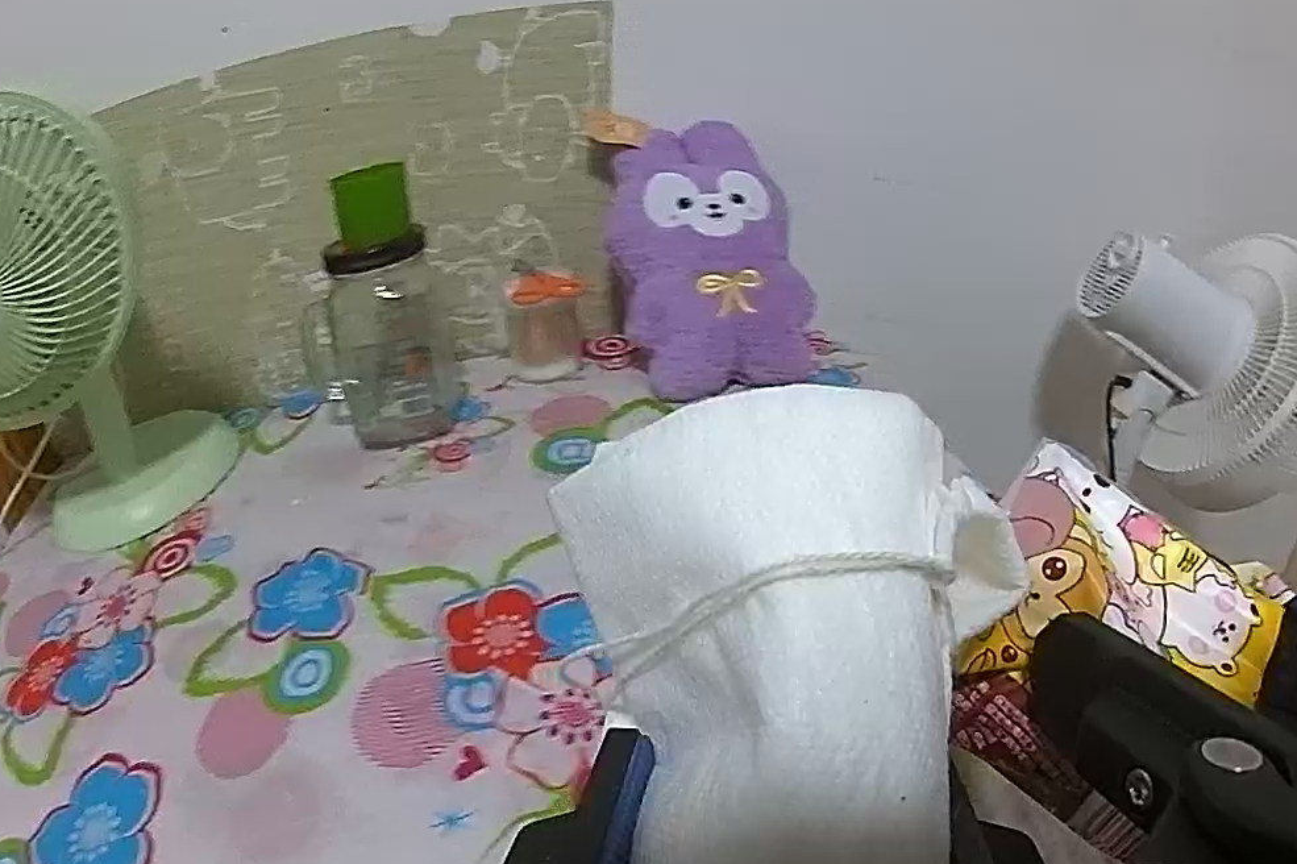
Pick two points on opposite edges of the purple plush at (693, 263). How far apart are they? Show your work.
Real size ≈ 11.8 cm
Endpoints: (627, 280), (787, 241)
Apparent size = √((787 − 627)² + (280 − 241)²) = 165 px
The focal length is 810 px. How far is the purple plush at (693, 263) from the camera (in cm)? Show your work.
Distance from the camera = focal length × real size / apparent size = 810 × 11.8 / 165 = 57.9 cm
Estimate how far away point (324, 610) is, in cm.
37.8
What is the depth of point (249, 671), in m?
0.340
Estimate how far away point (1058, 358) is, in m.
0.839
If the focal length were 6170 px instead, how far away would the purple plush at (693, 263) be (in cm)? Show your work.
Distance from the camera = focal length × real size / apparent size = 6170 × 11.8 / 165 = 441.2 cm
